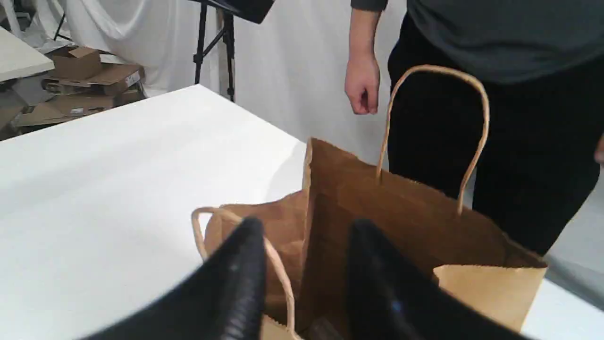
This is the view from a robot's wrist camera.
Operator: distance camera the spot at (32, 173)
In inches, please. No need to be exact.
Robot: about 32 inches
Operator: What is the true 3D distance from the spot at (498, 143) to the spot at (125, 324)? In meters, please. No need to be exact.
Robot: about 0.71 meters
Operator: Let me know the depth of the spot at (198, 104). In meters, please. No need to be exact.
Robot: about 1.12 meters
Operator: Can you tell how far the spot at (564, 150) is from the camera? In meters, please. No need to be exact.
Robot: about 0.65 meters
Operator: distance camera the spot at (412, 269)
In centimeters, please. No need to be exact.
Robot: about 9 centimeters
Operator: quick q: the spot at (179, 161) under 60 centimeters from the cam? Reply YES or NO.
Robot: NO
